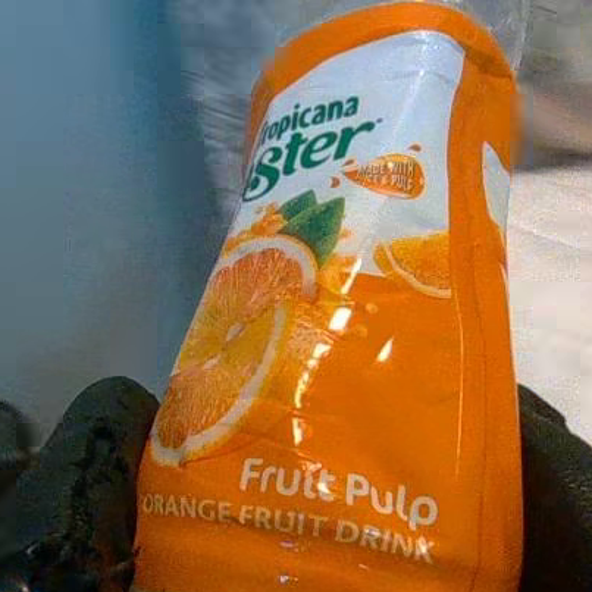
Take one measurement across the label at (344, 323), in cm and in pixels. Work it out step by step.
Real size ≈ 4.2 cm
Edges: (199, 307), (508, 342)
Size in pixels = √((508 - 199)² + (342 - 307)²) = 311 px
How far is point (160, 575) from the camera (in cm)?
6.9
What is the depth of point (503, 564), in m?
0.066
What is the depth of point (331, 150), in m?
0.085
